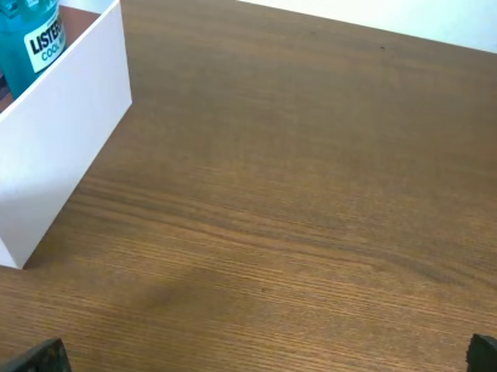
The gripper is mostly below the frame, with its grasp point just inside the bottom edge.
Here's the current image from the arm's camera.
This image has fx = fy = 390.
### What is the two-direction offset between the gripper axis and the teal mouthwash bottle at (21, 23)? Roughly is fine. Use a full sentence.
The sideways and vertical offset from the gripper's axis to the teal mouthwash bottle at (21, 23) is 14cm left and 8cm up.

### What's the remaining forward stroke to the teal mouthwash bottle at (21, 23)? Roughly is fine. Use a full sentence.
The forward distance from the fingertips along the gripper's axis to the teal mouthwash bottle at (21, 23) is 19cm.

